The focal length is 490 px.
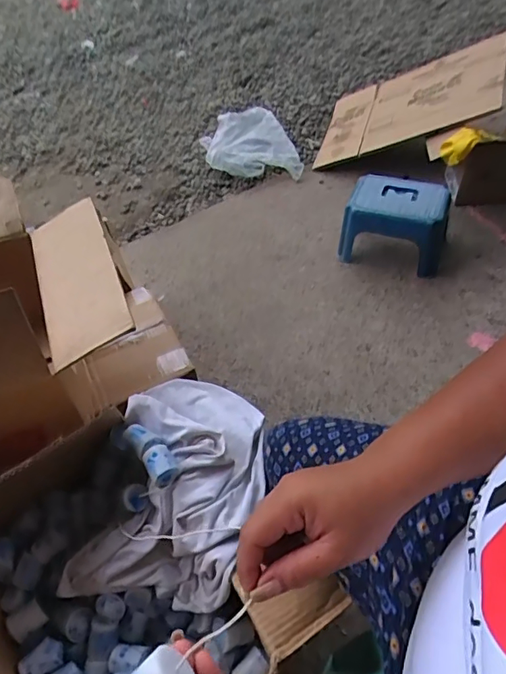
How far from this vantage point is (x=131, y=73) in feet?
7.333

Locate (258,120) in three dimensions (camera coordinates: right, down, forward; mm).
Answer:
(19, -795, 1789)

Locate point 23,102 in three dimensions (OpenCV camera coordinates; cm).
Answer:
(-105.8, -108.6, 224.8)

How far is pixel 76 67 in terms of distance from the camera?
2.357 m

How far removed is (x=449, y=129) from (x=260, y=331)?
2.790 feet

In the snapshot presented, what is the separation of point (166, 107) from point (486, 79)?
1175 millimetres

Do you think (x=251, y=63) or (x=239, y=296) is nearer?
(x=239, y=296)

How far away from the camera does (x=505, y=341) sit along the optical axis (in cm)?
38.0

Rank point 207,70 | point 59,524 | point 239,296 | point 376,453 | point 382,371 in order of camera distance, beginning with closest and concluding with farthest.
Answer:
1. point 376,453
2. point 59,524
3. point 382,371
4. point 239,296
5. point 207,70

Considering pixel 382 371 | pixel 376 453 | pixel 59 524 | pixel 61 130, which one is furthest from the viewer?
pixel 61 130

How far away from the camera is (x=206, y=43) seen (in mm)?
2349

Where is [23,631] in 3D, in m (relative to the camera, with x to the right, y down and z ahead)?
(-0.288, 0.370, 0.611)

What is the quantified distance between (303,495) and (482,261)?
4.437 ft

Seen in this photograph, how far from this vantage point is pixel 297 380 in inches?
47.99

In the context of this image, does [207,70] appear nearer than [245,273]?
No

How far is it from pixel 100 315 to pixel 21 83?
7.652ft

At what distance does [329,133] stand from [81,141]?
995 mm

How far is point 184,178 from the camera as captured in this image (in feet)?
5.965

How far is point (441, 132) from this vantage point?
148.8cm

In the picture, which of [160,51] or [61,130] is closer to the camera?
[61,130]

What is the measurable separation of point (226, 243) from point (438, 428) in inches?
51.82

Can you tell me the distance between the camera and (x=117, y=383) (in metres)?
0.923

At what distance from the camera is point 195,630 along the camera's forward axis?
63.8 cm
